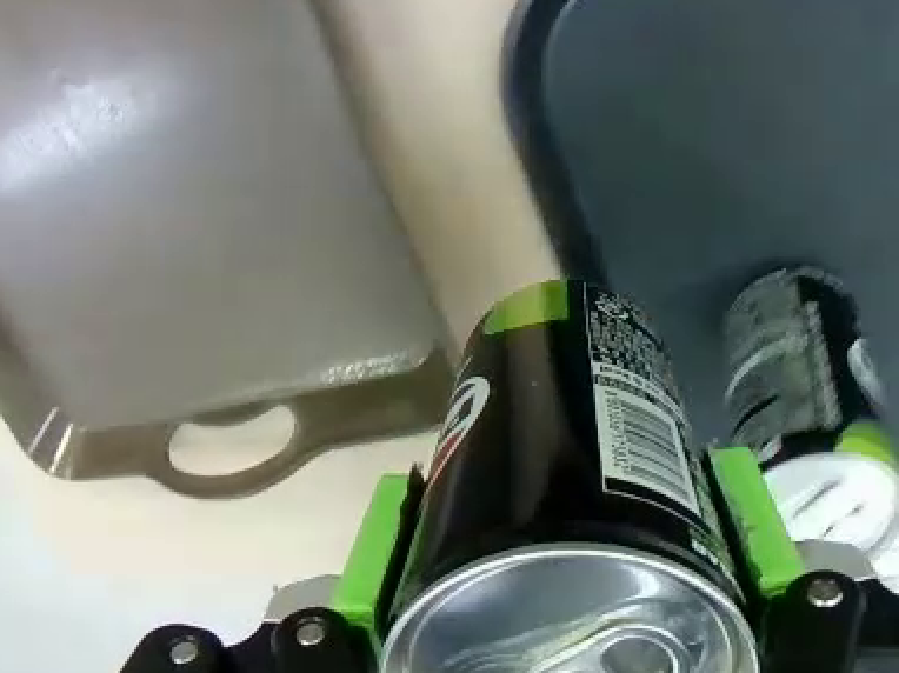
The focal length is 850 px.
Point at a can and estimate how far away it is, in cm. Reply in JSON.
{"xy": [573, 636], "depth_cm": 10.4}
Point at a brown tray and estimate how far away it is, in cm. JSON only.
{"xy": [85, 69], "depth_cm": 32.7}
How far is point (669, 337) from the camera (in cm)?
34.2
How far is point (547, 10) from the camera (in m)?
0.288
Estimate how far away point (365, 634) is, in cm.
10.4
